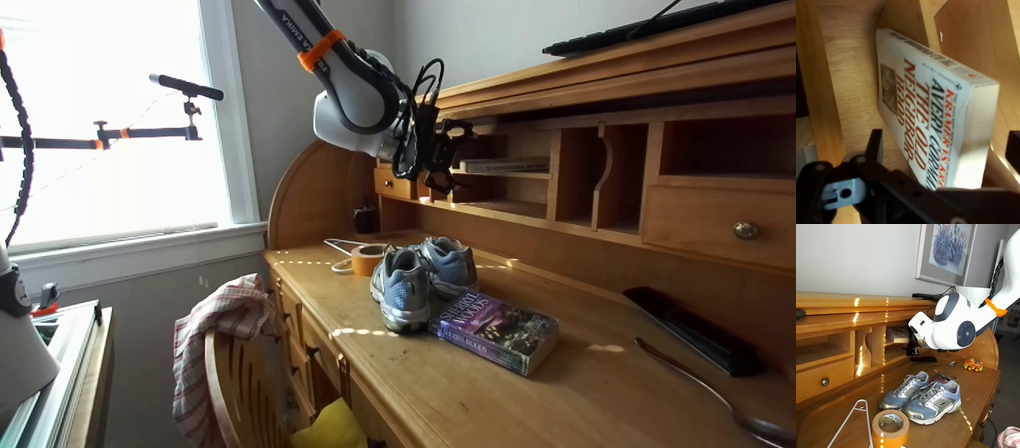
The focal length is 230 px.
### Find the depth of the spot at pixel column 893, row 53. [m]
~0.206m

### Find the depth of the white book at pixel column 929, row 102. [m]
~0.157m

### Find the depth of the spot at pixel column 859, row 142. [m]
~0.293m

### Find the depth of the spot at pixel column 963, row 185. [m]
~0.148m

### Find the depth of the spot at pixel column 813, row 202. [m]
~0.084m

